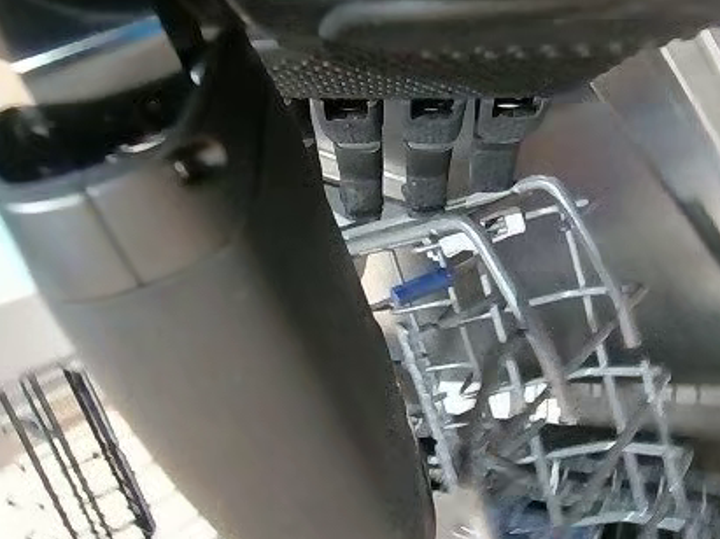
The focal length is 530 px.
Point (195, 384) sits 6.5cm from the camera.
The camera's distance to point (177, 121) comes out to 4.9cm.
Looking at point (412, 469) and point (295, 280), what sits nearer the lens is point (295, 280).
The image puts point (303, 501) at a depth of 7.8cm.
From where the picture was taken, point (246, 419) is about 6.9cm away.
